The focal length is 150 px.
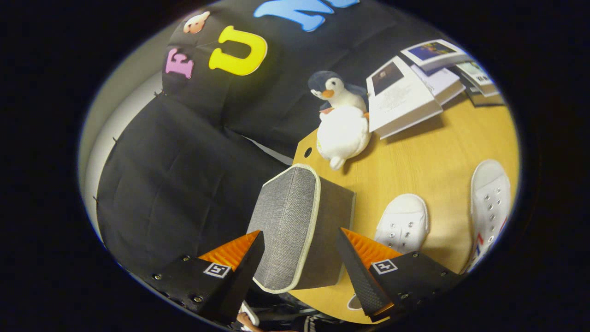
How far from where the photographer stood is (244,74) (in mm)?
580

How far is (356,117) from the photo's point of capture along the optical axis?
321 mm

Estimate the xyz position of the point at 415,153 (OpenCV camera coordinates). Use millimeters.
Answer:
(229, -42, 233)

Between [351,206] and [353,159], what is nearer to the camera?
[351,206]

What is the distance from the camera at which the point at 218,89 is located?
709mm

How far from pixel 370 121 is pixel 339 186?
0.182 metres

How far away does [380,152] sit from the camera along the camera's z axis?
322 millimetres

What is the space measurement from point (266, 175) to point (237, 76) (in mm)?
779

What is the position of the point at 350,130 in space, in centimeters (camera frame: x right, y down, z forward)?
(11.8, -11.2, 32.5)

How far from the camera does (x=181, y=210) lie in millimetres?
784

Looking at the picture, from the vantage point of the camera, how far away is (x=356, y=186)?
34.8cm

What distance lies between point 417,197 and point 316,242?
0.188 metres

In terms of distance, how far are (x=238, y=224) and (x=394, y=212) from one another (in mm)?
971

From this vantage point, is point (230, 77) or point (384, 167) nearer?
point (384, 167)

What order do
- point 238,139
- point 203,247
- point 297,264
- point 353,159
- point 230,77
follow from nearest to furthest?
point 297,264, point 353,159, point 230,77, point 203,247, point 238,139

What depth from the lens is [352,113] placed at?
0.329 m

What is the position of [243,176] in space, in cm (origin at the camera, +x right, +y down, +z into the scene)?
(-39.4, 3.8, 102.2)

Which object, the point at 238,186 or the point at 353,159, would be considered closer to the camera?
the point at 353,159

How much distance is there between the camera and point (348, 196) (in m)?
0.317

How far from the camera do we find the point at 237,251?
0.096 meters

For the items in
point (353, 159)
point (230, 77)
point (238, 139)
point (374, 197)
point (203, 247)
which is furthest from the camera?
point (238, 139)

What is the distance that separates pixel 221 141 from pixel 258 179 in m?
0.430

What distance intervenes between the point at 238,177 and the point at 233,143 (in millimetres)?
292
